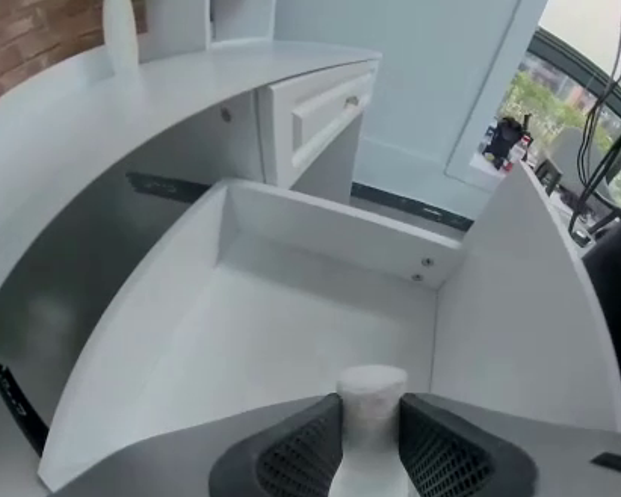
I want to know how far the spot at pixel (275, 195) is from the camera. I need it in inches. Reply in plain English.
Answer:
10.1 in or so.
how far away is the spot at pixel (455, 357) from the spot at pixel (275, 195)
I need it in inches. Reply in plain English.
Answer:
That's roughly 9.6 in.
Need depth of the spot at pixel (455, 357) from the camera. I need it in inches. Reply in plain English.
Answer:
Close to 6.3 in.
